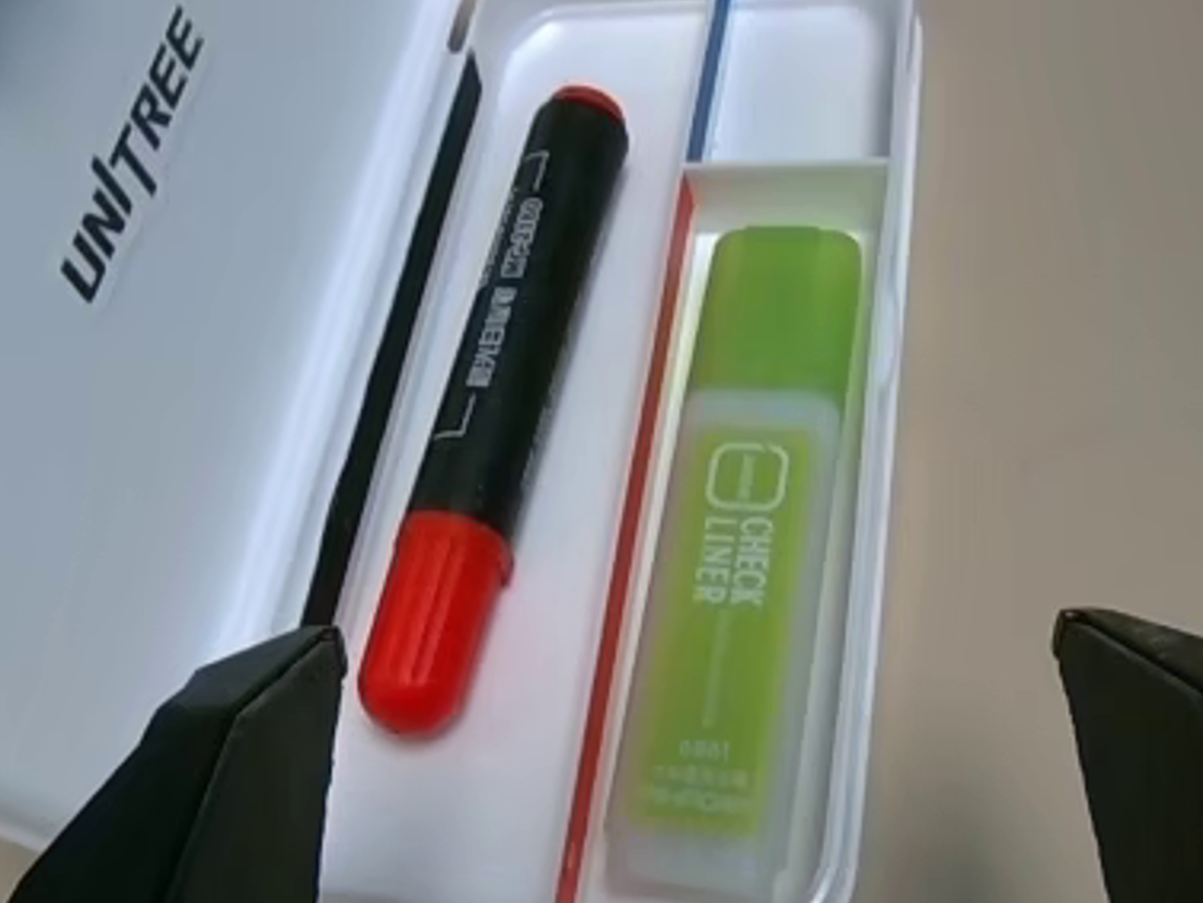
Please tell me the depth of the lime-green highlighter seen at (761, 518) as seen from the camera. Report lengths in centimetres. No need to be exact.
18 centimetres

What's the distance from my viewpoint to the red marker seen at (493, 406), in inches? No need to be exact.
8 inches

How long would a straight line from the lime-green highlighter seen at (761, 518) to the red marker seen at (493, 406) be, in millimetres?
49 millimetres

